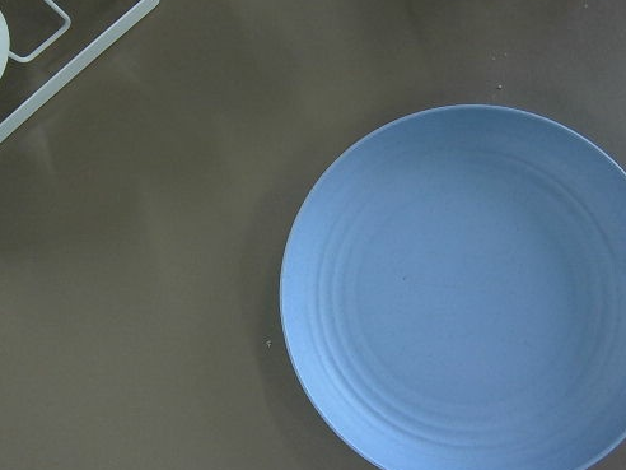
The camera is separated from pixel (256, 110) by 40 cm.
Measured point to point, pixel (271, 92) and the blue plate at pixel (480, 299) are 19 cm apart.
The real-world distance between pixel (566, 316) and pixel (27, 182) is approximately 36 cm.
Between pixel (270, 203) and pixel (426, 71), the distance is 13 cm.
